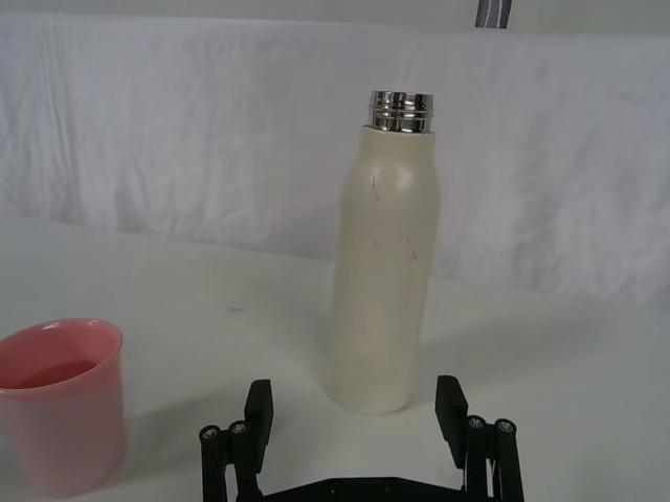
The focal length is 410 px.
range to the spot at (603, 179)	0.530 meters
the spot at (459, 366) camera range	0.377 meters
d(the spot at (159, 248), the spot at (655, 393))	0.594 meters
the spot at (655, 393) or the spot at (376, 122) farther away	the spot at (655, 393)
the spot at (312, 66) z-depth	0.549 meters
